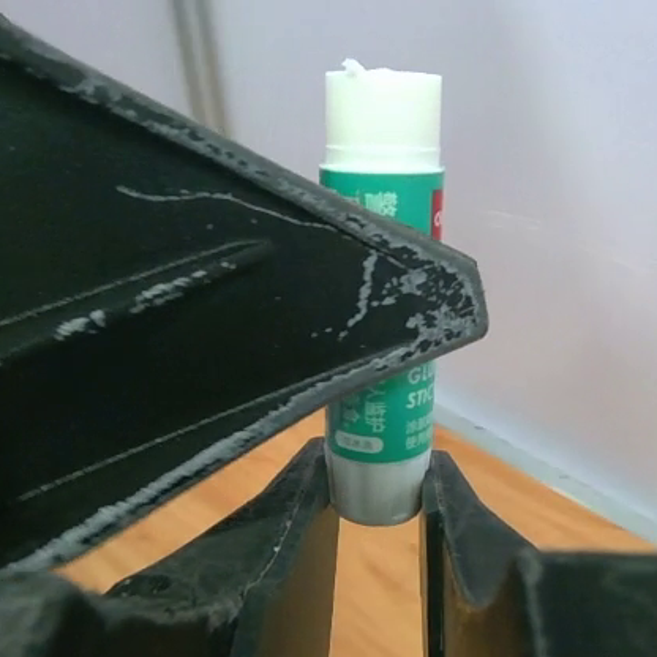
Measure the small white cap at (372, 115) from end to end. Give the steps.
Physical span ≈ 1.7 cm
Opposite edges: (325, 115), (439, 117)
Span in pixels = √((439 − 325)² + (117 − 115)²) = 114 px
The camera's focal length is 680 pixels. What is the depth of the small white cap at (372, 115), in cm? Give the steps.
Depth = focal length × physical span / span in pixels = 680 × 1.7 / 114 = 10.1 cm
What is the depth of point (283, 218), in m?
0.091
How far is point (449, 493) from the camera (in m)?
0.108
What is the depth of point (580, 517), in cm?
61.8
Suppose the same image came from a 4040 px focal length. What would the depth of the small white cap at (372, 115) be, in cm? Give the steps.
Depth = focal length × physical span / span in pixels = 4040 × 1.7 / 114 = 60.2 cm
